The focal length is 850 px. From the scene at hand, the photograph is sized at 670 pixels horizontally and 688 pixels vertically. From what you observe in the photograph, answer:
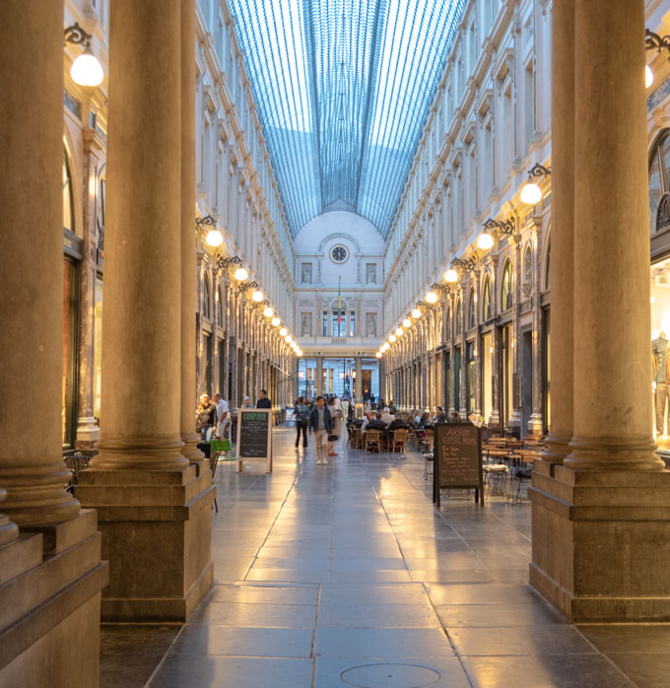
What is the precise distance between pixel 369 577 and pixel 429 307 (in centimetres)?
2965

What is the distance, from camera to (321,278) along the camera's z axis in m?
71.7

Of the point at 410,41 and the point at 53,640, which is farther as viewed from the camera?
the point at 410,41

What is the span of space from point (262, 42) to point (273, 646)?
1247 inches

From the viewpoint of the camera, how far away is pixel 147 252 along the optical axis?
6.13 m

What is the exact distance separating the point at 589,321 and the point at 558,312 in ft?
3.95

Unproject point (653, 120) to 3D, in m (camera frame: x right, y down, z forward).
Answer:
(4.27, -2.99, 11.41)

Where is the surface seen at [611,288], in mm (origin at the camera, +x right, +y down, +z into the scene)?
(1948, -392, 6008)

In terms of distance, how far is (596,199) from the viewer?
20.0 feet

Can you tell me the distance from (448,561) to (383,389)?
194 feet

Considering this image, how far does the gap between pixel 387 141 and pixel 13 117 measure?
155 feet

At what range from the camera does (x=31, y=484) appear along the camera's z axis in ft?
12.4

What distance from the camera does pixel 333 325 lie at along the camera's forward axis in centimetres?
7069

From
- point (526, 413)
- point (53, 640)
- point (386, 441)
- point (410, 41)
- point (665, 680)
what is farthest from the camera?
point (410, 41)

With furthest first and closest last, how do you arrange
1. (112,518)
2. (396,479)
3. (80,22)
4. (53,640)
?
(396,479)
(80,22)
(112,518)
(53,640)

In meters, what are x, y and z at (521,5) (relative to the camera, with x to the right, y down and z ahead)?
(4.41, -7.99, 20.12)

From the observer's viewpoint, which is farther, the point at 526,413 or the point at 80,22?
the point at 526,413

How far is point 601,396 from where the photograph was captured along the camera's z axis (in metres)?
6.00

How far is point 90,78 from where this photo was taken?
29.1 ft

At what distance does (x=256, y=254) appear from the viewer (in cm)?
3856

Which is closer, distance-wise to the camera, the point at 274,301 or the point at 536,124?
the point at 536,124

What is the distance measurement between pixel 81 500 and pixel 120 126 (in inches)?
106

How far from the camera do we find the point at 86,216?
1333 centimetres
